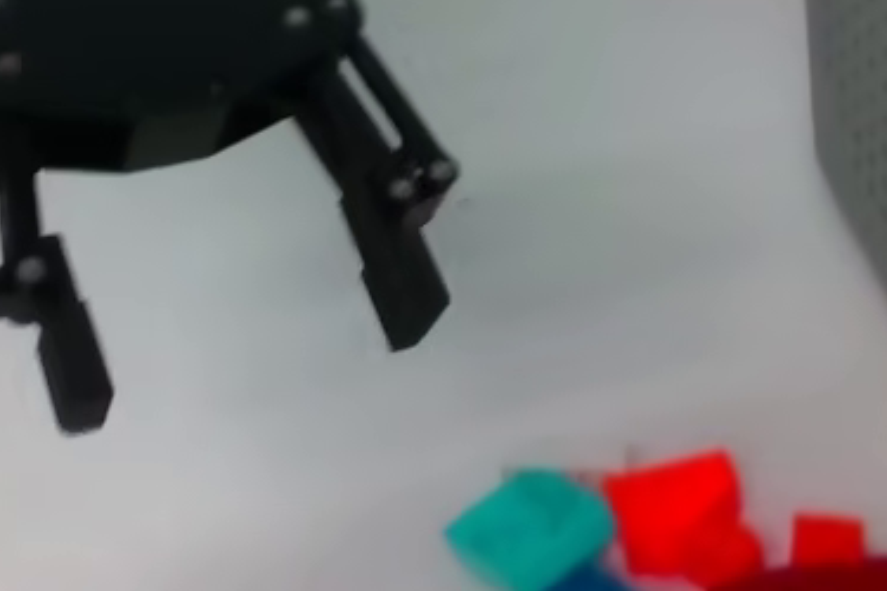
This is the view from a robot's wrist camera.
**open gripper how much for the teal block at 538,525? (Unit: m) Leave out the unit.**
0.035

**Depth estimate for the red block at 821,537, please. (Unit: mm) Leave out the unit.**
338

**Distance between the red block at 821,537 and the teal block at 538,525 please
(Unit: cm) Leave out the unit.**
6.5

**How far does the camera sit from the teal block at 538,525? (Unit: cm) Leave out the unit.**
34.9

